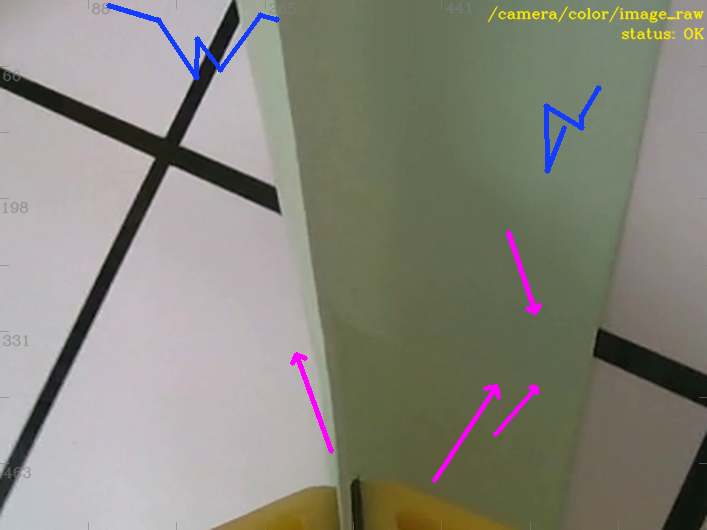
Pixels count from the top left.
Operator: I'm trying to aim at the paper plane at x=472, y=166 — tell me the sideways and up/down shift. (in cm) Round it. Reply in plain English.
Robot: 2 centimeters right and 3 centimeters up.
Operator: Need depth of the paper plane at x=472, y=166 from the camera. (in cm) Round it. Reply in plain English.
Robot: Approximately 11 centimeters.
